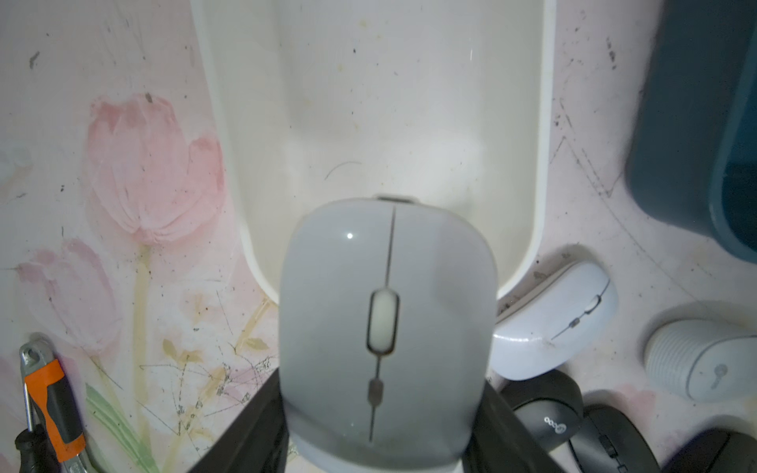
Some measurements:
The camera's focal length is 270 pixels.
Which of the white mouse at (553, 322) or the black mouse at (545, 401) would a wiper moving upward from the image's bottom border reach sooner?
the black mouse
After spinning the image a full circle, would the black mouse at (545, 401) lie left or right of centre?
right
